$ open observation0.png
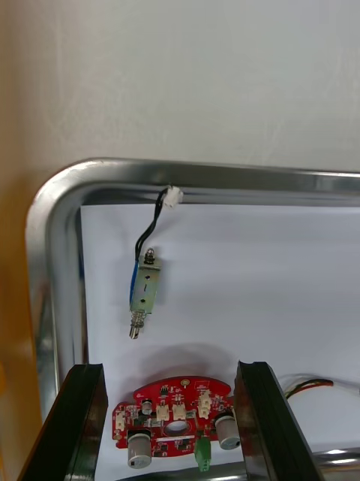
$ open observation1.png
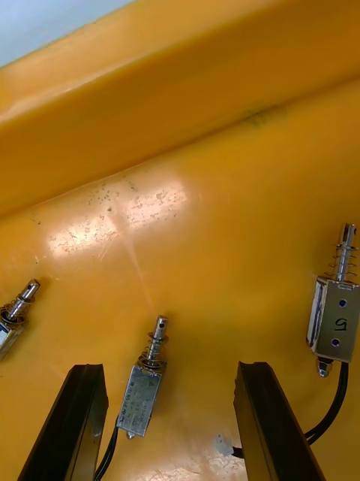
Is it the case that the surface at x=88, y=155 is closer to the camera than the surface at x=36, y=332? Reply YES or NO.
YES

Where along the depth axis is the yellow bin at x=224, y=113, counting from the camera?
4.6 inches.

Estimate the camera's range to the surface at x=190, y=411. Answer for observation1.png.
Looks like 5.5 inches.

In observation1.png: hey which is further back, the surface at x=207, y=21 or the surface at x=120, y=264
The surface at x=120, y=264, by depth.

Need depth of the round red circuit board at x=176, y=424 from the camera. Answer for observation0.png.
Looks like 8.4 inches.

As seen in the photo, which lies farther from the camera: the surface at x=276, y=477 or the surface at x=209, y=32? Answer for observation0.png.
The surface at x=209, y=32 is farther.

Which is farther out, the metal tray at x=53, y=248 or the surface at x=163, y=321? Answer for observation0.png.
It's the surface at x=163, y=321.

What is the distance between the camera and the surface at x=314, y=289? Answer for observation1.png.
Approximately 5.0 inches.

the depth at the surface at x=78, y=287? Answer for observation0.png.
6.8 inches, roughly.

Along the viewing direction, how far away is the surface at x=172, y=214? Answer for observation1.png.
The depth is 5.4 inches.

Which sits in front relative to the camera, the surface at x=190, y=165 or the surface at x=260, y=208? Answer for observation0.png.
Going with the surface at x=190, y=165.

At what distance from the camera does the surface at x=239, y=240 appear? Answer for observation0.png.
7.2 inches.

